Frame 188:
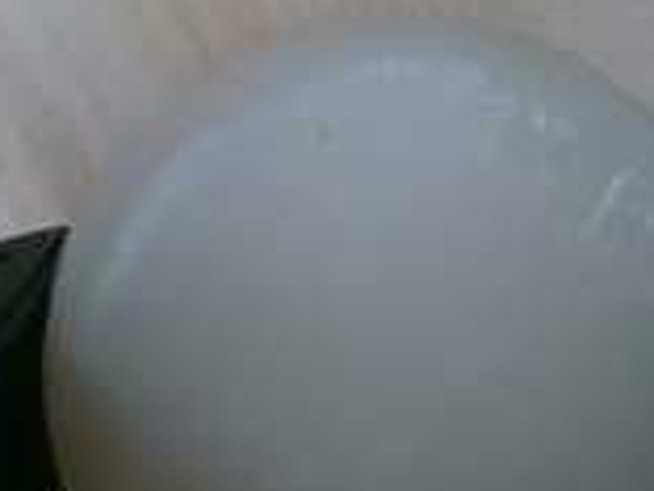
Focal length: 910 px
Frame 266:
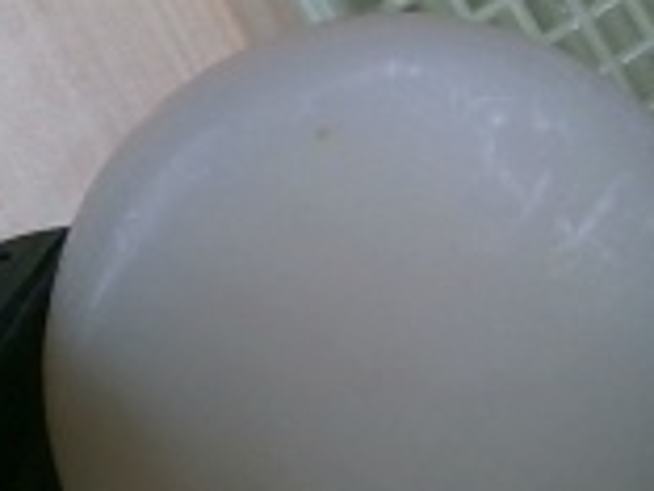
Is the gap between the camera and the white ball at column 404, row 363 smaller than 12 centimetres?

Yes.

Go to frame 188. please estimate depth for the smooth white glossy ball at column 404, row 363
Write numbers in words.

Seven centimetres.

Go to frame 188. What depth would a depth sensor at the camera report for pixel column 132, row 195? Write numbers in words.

Seven centimetres.

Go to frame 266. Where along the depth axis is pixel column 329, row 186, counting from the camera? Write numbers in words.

Seven centimetres.

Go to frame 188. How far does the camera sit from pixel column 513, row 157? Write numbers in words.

Seven centimetres.

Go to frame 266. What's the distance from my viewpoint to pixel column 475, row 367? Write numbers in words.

Seven centimetres.

